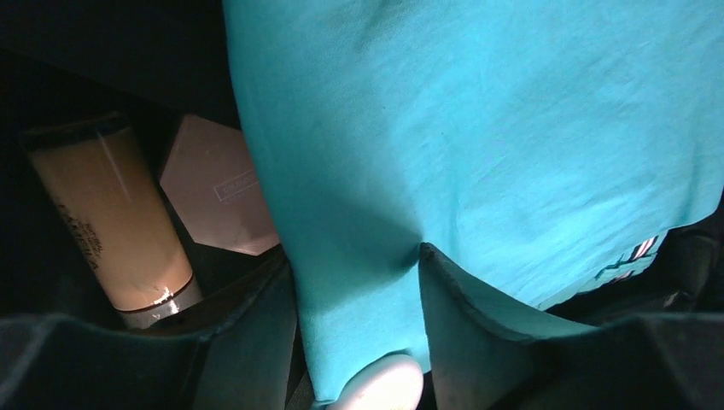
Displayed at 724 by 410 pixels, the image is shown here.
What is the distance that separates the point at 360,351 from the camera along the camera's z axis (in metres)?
0.16

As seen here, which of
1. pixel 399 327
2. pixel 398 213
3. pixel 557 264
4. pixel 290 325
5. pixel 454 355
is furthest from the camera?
pixel 557 264

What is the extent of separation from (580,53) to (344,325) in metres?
0.16

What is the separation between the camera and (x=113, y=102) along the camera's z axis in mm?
126

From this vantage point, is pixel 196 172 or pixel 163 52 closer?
pixel 163 52

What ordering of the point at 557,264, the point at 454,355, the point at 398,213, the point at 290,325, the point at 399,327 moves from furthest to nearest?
the point at 557,264
the point at 399,327
the point at 398,213
the point at 290,325
the point at 454,355

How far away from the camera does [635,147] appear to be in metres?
0.20

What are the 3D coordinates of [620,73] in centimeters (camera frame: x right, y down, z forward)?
(12.6, -6.5, 17.9)

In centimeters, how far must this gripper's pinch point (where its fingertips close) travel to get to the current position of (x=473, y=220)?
5.8

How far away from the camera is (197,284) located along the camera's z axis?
15.9cm

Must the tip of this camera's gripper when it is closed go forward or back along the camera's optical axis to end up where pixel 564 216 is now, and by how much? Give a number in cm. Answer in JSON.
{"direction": "forward", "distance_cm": 5.7}

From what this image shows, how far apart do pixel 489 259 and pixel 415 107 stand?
0.11 m

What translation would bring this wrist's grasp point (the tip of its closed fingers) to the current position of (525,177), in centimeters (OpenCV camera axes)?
(8.0, -3.2, 2.8)

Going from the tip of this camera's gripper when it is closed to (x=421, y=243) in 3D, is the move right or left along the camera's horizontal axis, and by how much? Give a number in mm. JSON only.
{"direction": "right", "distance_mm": 24}

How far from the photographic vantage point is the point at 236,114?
0.11 meters

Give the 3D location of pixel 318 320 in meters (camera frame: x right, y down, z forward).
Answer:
(-0.016, 0.042, 0.135)

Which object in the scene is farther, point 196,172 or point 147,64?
point 196,172

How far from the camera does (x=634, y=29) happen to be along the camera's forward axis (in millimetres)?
172

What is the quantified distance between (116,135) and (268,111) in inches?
2.45

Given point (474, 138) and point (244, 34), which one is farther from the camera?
point (474, 138)

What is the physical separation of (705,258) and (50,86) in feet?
1.34

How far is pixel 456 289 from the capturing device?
0.308 ft

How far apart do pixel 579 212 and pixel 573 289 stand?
3.27 inches

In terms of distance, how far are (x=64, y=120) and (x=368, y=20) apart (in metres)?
0.10

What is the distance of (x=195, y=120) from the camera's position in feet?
0.43

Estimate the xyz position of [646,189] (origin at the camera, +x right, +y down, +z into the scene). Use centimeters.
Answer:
(17.4, -1.1, 22.3)

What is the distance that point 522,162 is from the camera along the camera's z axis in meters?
0.17
